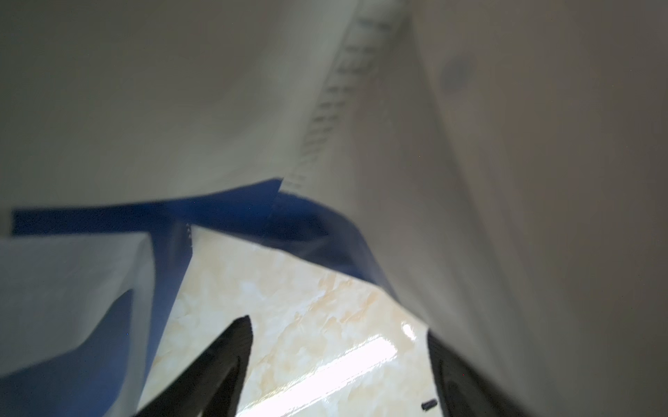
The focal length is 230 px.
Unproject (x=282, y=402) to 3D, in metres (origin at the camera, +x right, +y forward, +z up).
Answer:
(-0.052, 0.226, -0.184)

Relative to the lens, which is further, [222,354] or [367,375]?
[367,375]

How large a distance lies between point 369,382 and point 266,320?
12.6 centimetres

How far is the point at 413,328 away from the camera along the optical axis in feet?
0.870

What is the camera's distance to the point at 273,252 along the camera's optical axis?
24.4cm

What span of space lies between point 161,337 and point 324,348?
151 mm

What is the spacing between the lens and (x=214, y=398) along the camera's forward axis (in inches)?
2.85

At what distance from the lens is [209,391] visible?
66 millimetres

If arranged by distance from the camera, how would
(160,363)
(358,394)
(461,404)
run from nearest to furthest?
1. (461,404)
2. (160,363)
3. (358,394)

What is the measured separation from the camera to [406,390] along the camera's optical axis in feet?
0.833

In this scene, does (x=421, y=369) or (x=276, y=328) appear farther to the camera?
(x=421, y=369)

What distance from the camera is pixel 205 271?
227mm

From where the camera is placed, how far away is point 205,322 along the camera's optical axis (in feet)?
0.725

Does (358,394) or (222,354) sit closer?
(222,354)

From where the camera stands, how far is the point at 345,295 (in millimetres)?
254

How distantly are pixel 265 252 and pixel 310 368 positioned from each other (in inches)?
4.68

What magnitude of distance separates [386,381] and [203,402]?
24.5 cm

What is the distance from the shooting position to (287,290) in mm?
242

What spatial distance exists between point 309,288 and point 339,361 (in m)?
0.077

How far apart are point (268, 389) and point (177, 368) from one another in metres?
0.084

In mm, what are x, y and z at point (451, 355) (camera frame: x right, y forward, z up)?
(38, 78, -49)

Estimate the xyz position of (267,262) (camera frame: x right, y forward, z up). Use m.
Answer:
(-0.071, 0.241, -0.060)

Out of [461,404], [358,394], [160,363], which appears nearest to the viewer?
[461,404]
